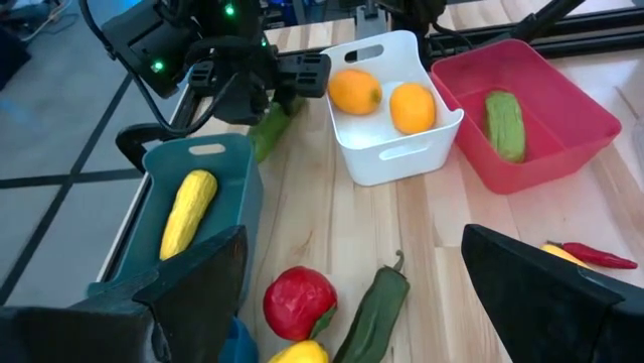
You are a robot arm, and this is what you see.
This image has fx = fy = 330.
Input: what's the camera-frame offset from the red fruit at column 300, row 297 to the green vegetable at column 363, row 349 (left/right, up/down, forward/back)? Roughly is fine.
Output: right by 6 cm, down by 4 cm and back by 0 cm
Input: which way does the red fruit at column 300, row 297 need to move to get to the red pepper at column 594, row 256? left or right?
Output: right
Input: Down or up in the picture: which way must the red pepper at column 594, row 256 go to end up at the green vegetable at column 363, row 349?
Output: down
